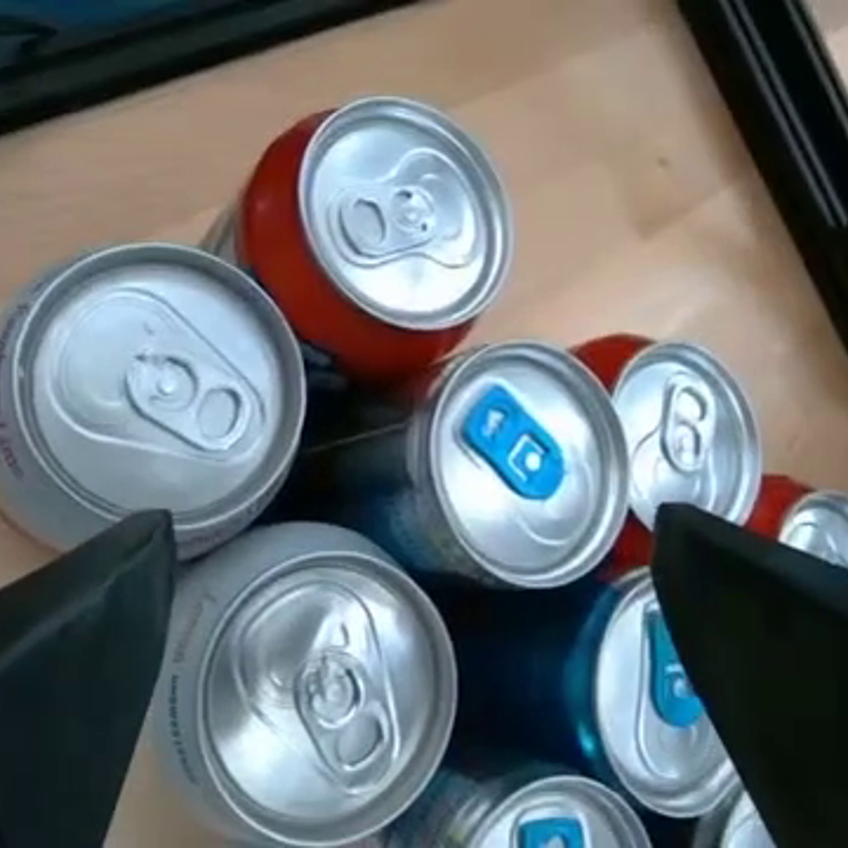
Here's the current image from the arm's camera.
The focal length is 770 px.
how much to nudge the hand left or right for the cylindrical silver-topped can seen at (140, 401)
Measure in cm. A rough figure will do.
For the cylindrical silver-topped can seen at (140, 401): 5 centimeters left.

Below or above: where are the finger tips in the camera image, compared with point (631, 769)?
In the camera image, the finger tips are above point (631, 769).

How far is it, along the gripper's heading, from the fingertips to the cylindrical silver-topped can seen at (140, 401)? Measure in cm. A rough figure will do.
Estimated 4 centimeters.

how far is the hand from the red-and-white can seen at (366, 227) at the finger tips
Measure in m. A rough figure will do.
That's about 0.09 meters.

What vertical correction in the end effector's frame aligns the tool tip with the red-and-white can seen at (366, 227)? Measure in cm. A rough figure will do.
The TCP, moving up or down in gripper coordinates to center on the red-and-white can seen at (366, 227), needs to go 4 centimeters up.

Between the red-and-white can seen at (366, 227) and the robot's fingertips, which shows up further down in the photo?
In the photo, the robot's fingertips appear further down.

